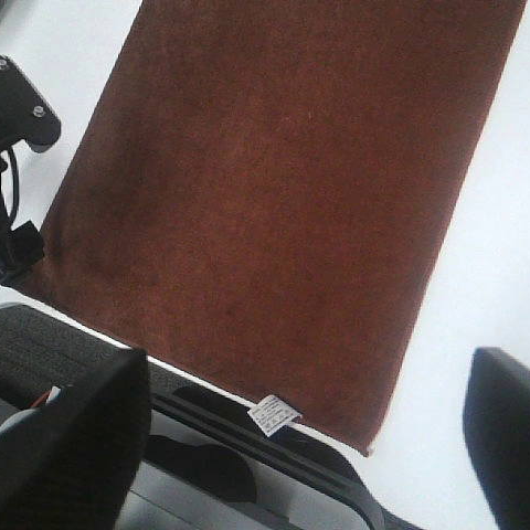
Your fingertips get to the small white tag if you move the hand 21 mm to the left, 197 mm down and 247 mm forward.
